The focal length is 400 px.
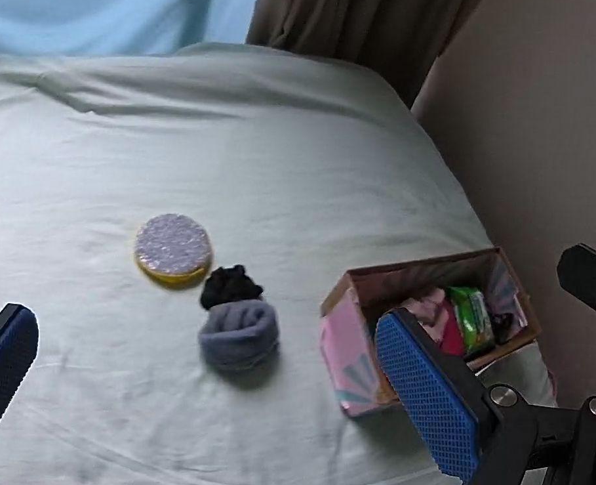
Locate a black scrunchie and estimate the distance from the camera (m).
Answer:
[231,285], 0.531 m

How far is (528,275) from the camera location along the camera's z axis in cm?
90.3

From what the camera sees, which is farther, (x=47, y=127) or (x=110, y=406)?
(x=47, y=127)

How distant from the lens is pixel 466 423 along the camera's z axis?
0.07m

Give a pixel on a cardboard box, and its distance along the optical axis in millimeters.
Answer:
(351, 351), 484 millimeters

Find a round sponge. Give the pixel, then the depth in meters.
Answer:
[174,248], 0.537 meters

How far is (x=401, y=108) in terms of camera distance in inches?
35.39

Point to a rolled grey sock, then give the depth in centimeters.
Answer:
[239,335], 46.0 centimeters

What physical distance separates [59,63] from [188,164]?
370 millimetres

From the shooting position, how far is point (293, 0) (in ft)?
2.50

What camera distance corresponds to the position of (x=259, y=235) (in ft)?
1.97

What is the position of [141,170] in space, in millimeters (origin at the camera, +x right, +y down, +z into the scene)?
(-247, -113, 599)

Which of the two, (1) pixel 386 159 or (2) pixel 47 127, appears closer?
(2) pixel 47 127

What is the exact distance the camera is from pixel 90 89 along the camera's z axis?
634mm

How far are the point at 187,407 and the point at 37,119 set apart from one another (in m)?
0.56

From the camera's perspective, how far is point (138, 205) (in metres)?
0.56

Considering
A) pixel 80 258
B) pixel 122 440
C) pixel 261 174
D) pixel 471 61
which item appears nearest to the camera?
pixel 122 440

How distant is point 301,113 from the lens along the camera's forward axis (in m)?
0.78

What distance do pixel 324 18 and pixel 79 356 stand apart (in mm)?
848

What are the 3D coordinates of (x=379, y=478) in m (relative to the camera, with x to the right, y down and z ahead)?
(0.122, 0.304, 0.454)

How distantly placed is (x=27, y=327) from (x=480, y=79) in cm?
112.5
